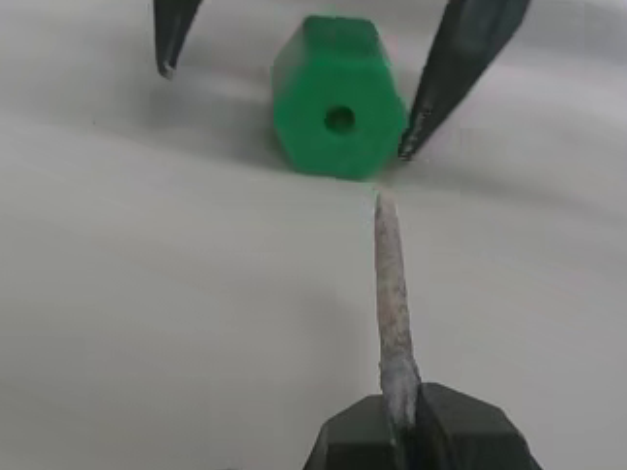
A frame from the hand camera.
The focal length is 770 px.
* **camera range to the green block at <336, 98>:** 7 inches.
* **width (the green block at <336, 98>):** 1 inch.
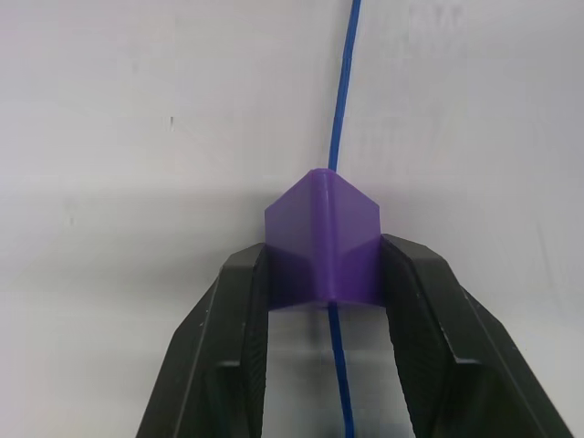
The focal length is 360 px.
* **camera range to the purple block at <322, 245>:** 3 inches.
